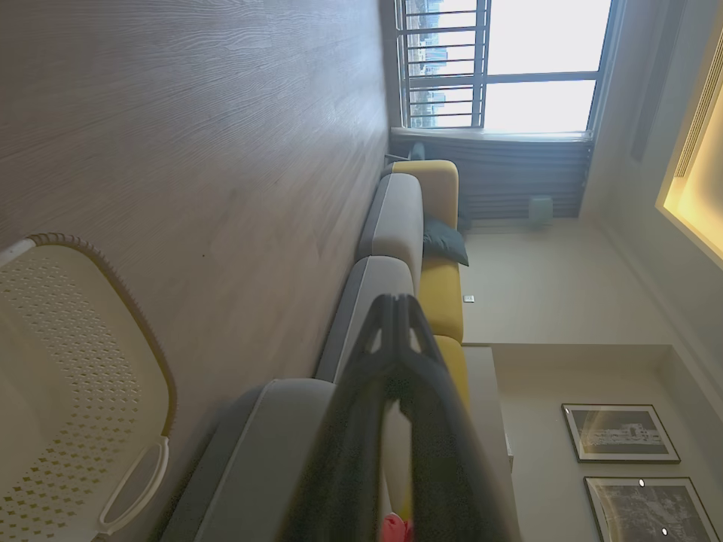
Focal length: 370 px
The real-world distance between the basket near (114,376) and the surface at (499,228) is approximately 3.83 m.
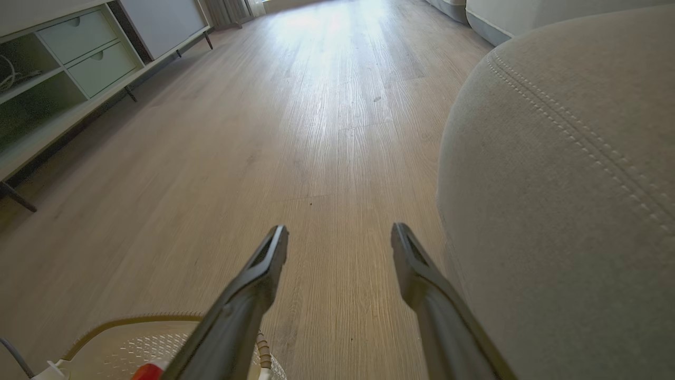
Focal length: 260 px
The real-world distance between the seat near (554,211) and the surface at (199,253) is approximately 0.65 m.
